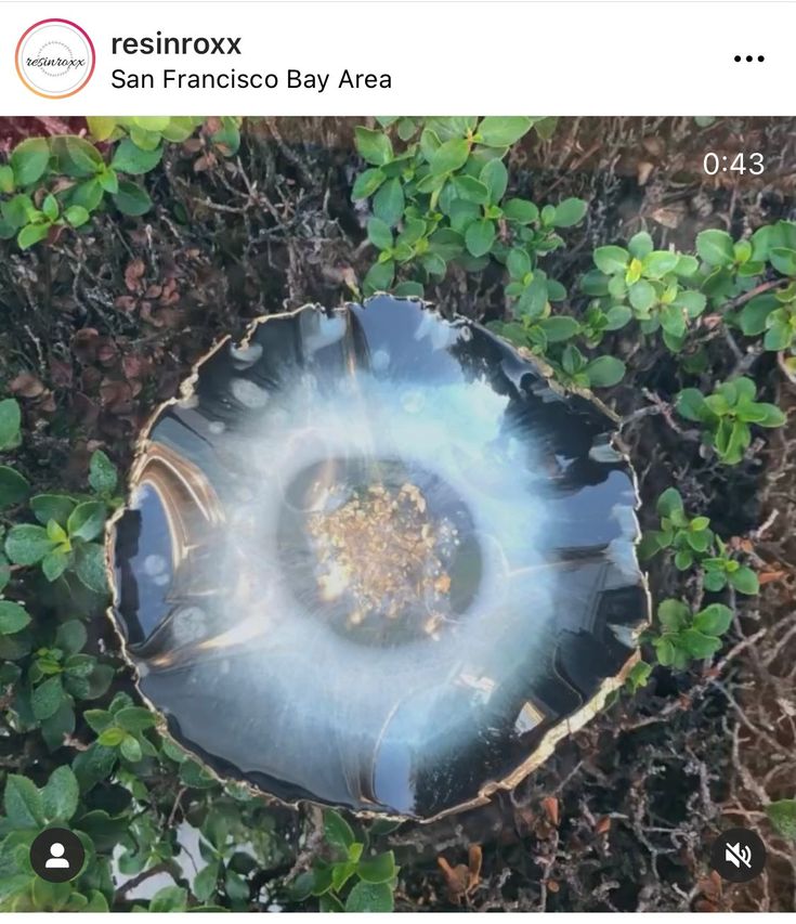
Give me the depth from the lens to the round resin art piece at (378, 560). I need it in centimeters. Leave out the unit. 61
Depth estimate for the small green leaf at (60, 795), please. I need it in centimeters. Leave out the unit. 63
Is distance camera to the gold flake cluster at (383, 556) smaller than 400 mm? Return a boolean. false
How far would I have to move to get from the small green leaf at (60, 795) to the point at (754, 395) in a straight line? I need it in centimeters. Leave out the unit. 39
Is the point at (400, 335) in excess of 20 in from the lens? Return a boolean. true
